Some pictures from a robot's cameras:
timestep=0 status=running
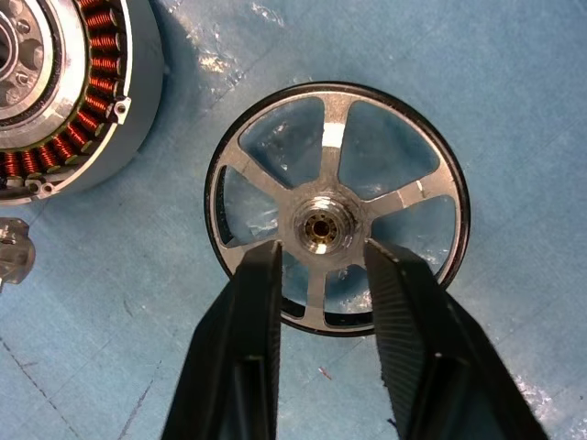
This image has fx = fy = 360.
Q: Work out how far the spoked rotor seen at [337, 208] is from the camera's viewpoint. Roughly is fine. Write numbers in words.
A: One hundred six millimetres.
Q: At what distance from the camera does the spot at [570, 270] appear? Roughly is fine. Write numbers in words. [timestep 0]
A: One hundred thirty-seven millimetres.
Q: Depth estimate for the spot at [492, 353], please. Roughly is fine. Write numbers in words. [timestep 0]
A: Sixty-three millimetres.
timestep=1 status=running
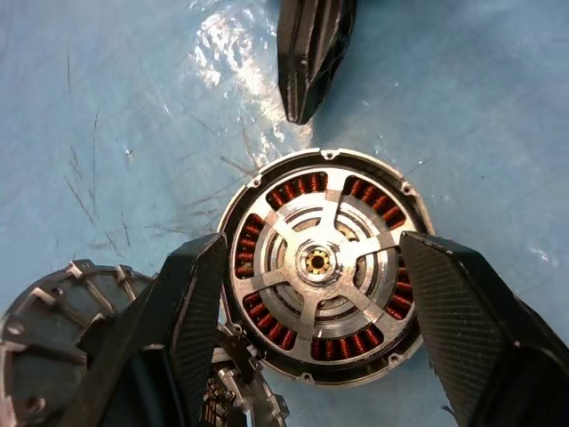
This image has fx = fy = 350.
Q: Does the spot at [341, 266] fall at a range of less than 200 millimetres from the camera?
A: Yes.
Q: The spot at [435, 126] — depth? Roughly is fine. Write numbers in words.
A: One hundred sixty-five millimetres.
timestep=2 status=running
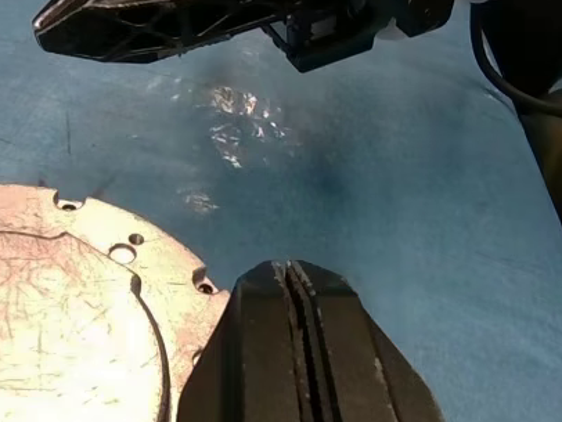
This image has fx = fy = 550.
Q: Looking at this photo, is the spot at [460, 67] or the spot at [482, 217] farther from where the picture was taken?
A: The spot at [460, 67].
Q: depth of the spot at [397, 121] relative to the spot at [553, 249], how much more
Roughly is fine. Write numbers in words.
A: Thirty-six millimetres.
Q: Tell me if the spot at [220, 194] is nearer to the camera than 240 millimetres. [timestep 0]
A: Yes.
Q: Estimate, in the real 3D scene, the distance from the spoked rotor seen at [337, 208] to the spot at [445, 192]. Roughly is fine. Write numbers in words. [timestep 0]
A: Thirty millimetres.
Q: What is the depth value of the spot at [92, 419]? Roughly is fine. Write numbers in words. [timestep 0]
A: One hundred fifty-six millimetres.
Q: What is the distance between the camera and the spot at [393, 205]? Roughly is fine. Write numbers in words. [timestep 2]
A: One hundred ninety-six millimetres.
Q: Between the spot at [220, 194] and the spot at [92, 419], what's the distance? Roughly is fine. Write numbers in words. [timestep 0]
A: One hundred eighteen millimetres.
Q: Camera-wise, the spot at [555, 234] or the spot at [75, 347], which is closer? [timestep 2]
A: The spot at [75, 347].
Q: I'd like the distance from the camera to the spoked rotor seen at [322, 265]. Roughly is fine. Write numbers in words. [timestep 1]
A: One hundred forty millimetres.
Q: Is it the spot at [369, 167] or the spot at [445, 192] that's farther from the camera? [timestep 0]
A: The spot at [369, 167].
